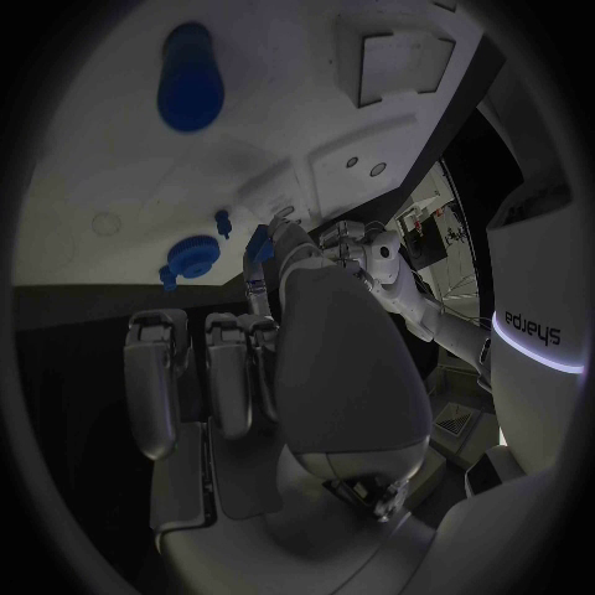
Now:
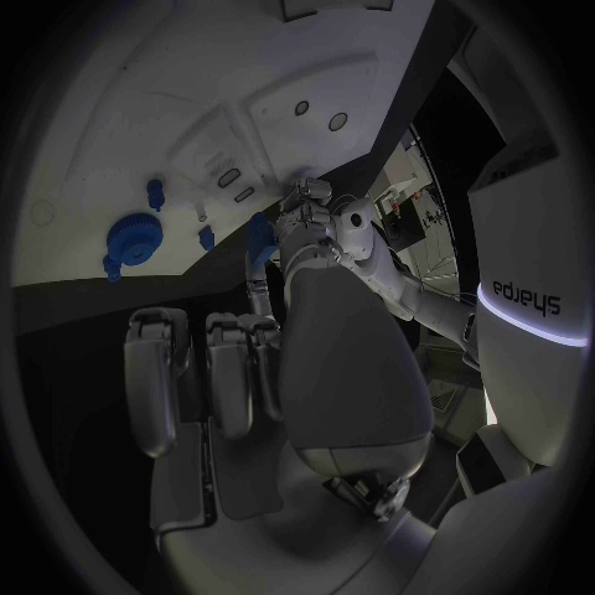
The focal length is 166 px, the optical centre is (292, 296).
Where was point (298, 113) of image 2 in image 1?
[348, 166]
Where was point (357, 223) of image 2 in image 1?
[385, 255]
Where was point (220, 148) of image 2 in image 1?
[283, 191]
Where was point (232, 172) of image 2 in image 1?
[288, 209]
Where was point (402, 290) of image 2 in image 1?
[423, 312]
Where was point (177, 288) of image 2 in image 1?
[214, 296]
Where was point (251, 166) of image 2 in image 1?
[303, 204]
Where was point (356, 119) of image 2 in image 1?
[392, 166]
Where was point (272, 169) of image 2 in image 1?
[319, 207]
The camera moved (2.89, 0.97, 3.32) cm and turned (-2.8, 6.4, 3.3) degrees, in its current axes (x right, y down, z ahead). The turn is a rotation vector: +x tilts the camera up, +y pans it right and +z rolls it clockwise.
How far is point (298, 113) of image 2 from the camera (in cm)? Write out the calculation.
Same point in image 1: (348, 166)
Lens distortion: too large to triangulate
Depth ~ 10.8 cm
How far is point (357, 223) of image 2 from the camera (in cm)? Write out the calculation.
Same point in image 1: (385, 255)
Lens distortion: too large to triangulate
Depth ~ 22.8 cm
